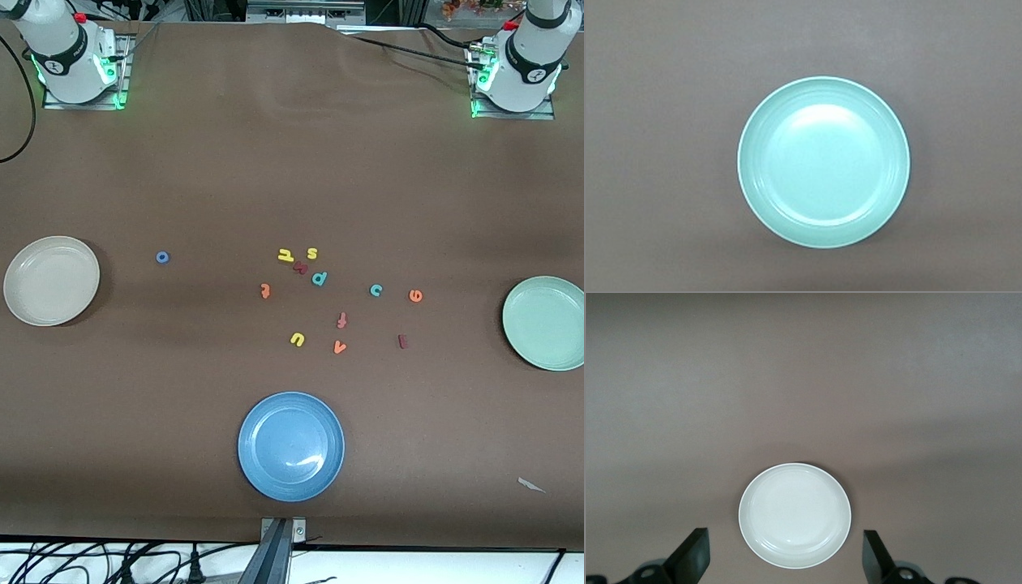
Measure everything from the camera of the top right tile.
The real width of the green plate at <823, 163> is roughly 19.9 centimeters.
